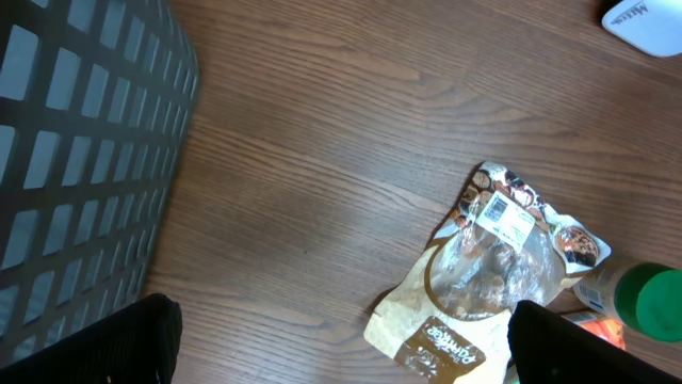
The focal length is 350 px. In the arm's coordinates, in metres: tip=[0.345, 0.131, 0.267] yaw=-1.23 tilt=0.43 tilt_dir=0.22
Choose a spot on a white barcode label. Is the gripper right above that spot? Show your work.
White barcode label: at (505, 220)
Where the gripper would land: (326, 217)
Gap right in the picture ≈ 0.179 m
Gap up in the picture ≈ 0.001 m
Picture right, in the arm's axes = (cos(yaw), sin(yaw)) = (cos(-1.23), sin(-1.23)) = (0.334, -0.942)
Picture up, in the arm's axes = (-sin(yaw), cos(yaw)) = (0.942, 0.334)
Move = gap right × picture right + gap up × picture up = 0.179 × (0.334, -0.942) + 0.001 × (0.942, 0.334) = (0.061, -0.168) m
New position = tip + move = (0.345, 0.131) + (0.061, -0.168) = (0.406, -0.037) m
Distance to move = √(0.061² + (-0.168)²) = 0.179 m
Lined up (within 0.02 m)? 0.179 ≥ 0.02, so no
